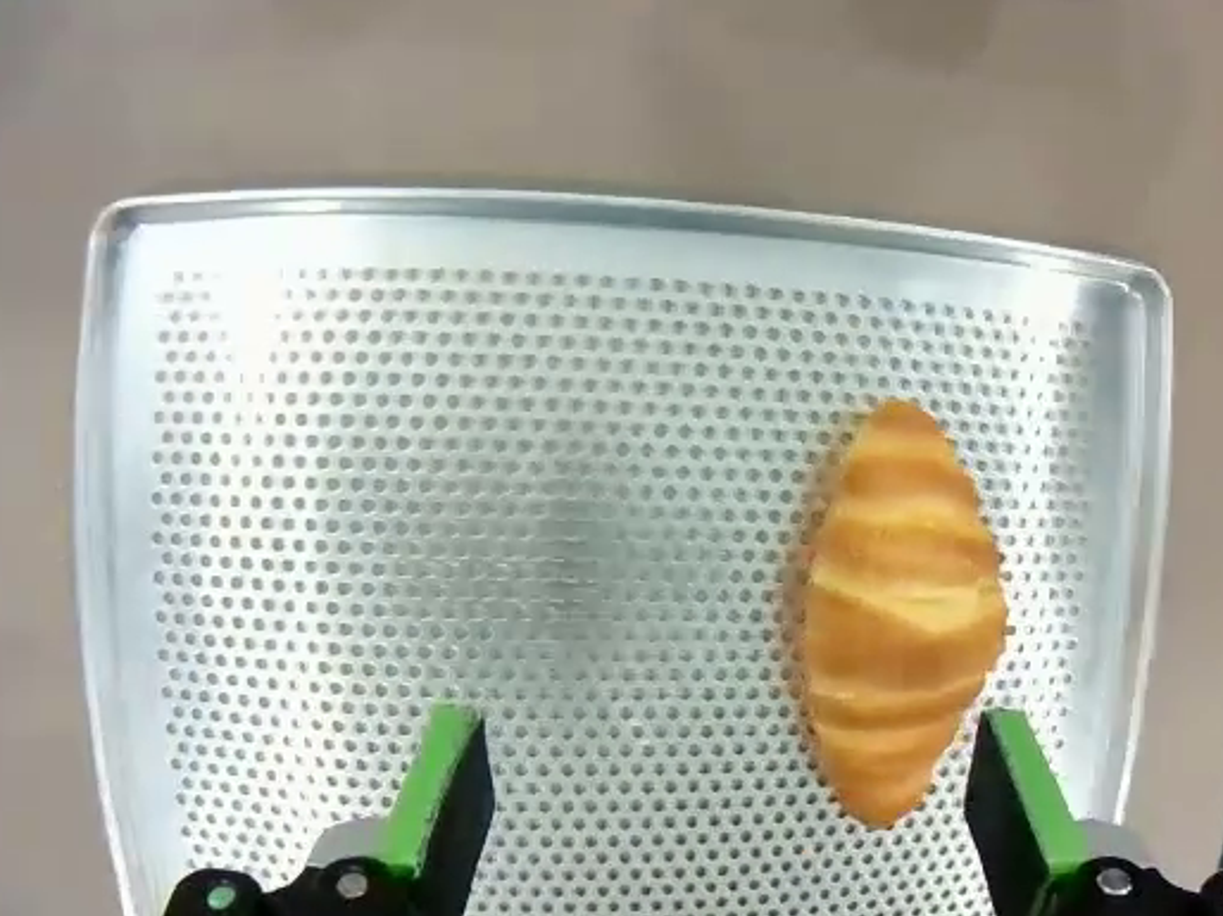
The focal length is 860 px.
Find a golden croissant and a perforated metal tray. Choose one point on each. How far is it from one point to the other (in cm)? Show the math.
Golden croissant: at (902, 607), depth: about 25.4 cm
Perforated metal tray: at (322, 493), depth: about 26.6 cm
Difference across the image: about 19.0 cm
Depth difference = 26.6 - 25.4 = 1.2 cm
Straight-line distance = sqrt(difference across the image^2 + depth difference^2) = sqrt(19.0^2 + 1.2^2) = 19.0 cm
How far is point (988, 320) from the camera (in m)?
0.30
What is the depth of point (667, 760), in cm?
29.2
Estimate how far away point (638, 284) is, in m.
0.28
